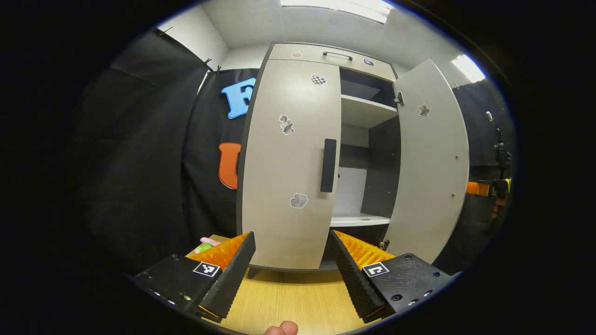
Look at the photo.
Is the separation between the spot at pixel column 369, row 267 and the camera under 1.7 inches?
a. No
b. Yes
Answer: a
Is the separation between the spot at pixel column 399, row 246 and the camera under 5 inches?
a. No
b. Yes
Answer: a
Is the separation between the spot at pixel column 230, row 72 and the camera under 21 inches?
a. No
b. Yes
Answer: a
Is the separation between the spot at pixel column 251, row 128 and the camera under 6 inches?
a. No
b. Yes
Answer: a
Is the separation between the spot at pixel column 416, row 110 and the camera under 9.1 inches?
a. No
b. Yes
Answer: a
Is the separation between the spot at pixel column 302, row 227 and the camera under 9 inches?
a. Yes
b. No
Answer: b
